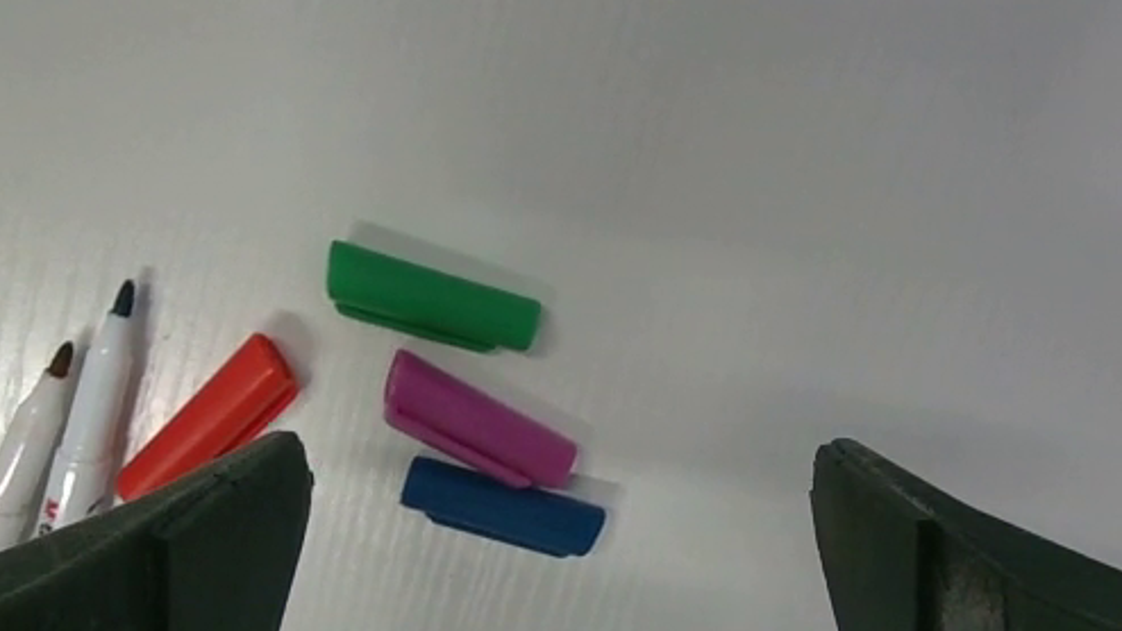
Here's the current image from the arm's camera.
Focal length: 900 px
**For the red cap at x=255, y=384 to be deleted by the crop, which half of the frame should be trimmed off, left or right?**
left

**After rotating the frame by 180°, which direction from the purple cap at x=432, y=407, right or left, would you look to find the red cap at x=255, y=384?**
right

**If you had to point to where the green cap at x=382, y=291 isn't, would you point right or left of centre?**
right

**To push the green cap at x=382, y=291 off the farther of the photo's left and right edges, which side of it do I poke, right or left?**
left

